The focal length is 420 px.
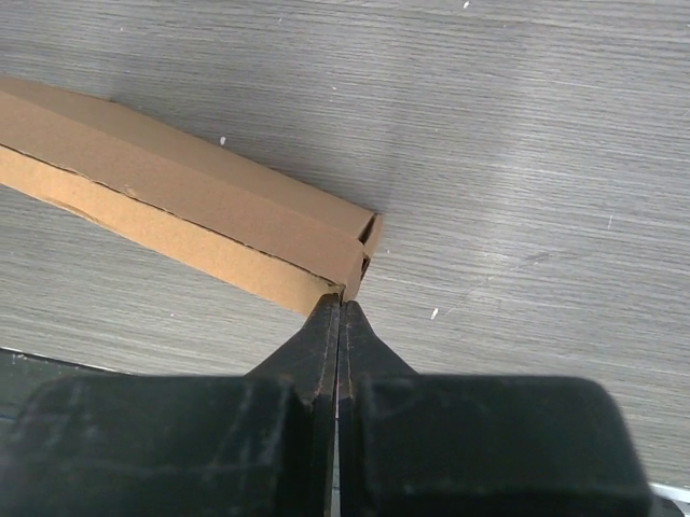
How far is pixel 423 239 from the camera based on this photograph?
282 millimetres

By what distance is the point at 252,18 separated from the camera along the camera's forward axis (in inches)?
10.37

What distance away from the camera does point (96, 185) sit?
15.7cm

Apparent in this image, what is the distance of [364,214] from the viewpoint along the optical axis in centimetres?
25.7

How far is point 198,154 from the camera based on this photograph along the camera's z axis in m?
0.225

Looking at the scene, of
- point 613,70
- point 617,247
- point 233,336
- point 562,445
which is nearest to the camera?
point 562,445

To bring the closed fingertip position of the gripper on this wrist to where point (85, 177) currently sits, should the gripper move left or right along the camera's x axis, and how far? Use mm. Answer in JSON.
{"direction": "left", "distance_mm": 95}

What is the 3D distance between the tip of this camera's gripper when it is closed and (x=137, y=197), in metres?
0.086

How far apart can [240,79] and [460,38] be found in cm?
14.0

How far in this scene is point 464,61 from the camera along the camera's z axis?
25.5 centimetres

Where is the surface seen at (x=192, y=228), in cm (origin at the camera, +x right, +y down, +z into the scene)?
(-5.7, -1.1, 15.7)

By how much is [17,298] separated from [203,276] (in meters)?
0.157

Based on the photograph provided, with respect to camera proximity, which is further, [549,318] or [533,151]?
[549,318]

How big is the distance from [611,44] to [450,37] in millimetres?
93

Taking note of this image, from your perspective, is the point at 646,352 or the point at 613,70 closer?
the point at 613,70

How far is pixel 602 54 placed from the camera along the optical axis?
0.807 ft

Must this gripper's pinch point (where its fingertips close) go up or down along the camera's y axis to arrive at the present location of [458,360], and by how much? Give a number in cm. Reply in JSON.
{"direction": "down", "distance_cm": 5.4}

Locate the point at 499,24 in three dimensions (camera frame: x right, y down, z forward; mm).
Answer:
(91, -139, 248)

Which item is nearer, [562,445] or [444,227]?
[562,445]

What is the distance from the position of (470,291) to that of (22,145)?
0.825 feet

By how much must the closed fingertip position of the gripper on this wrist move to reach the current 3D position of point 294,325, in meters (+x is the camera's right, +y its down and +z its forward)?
(-0.035, 0.031, 0.157)

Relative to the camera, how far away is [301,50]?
0.264m

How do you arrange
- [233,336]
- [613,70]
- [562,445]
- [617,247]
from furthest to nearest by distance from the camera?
[233,336], [617,247], [613,70], [562,445]

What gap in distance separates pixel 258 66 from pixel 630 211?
253 mm

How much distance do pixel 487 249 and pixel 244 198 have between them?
17.1 centimetres

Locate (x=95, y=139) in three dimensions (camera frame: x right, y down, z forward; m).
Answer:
(-0.105, -0.049, 0.174)

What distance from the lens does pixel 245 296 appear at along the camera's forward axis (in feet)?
1.002
